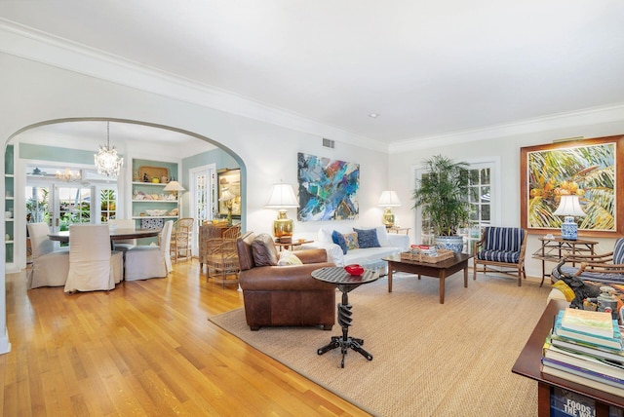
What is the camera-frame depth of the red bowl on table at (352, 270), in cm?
239.8
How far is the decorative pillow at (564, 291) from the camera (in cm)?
264.6
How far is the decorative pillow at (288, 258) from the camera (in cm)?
314.1
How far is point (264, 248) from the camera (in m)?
2.95
